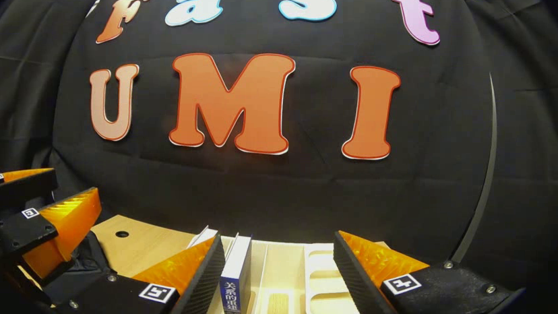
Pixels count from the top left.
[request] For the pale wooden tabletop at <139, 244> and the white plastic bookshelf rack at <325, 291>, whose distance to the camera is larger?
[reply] The pale wooden tabletop.
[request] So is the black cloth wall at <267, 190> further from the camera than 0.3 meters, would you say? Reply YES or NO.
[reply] YES.
